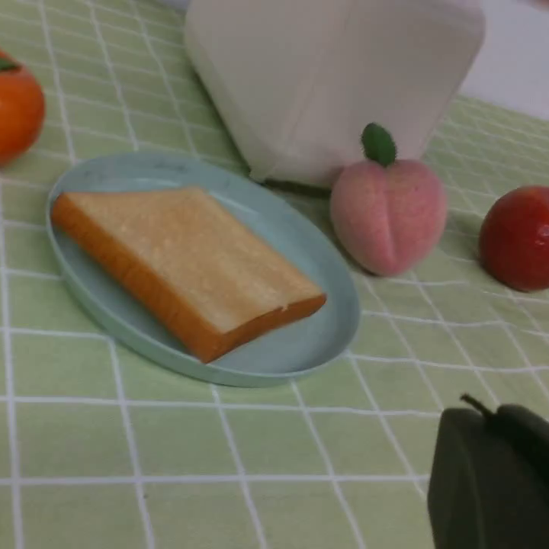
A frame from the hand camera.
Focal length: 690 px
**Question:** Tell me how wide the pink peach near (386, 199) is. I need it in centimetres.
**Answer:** 7.4

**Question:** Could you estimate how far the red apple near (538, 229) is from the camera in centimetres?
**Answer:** 51.8

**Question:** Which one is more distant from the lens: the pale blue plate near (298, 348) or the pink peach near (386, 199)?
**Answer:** pink peach

